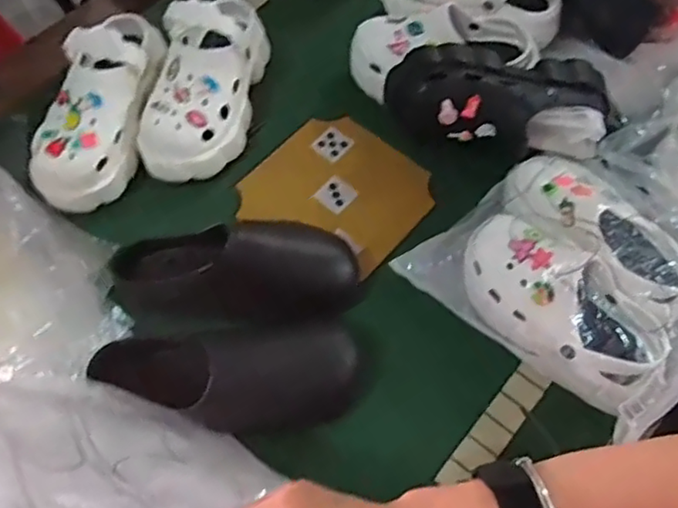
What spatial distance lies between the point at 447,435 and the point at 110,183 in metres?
0.51

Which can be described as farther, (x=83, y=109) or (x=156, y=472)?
(x=83, y=109)

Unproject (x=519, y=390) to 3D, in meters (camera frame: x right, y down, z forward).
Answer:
(0.203, 0.152, 0.658)

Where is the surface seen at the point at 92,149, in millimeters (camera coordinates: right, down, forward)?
(-289, -123, 744)

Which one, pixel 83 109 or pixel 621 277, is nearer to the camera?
pixel 621 277

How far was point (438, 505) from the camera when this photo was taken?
1.034 ft

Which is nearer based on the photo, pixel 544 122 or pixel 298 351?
pixel 298 351

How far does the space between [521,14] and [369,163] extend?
0.30 m

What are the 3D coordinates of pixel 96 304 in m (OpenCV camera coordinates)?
(-0.276, 0.058, 0.720)

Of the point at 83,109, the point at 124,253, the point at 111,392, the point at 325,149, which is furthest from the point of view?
the point at 325,149

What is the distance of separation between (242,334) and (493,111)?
391 mm

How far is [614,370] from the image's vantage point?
585mm

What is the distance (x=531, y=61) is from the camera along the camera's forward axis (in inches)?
31.85

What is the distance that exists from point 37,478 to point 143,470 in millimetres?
77

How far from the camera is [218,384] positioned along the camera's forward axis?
22.90 inches

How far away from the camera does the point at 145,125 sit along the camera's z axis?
2.542 ft

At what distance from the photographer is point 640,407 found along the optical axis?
565 millimetres

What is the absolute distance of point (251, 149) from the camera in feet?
2.78

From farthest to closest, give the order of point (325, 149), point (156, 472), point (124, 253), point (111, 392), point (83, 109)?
point (325, 149) > point (83, 109) > point (124, 253) > point (111, 392) > point (156, 472)

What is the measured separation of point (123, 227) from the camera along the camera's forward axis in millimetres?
811

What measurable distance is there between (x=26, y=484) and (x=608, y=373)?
1.663 ft

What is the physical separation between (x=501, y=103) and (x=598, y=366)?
1.054 ft

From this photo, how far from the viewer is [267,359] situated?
609 millimetres
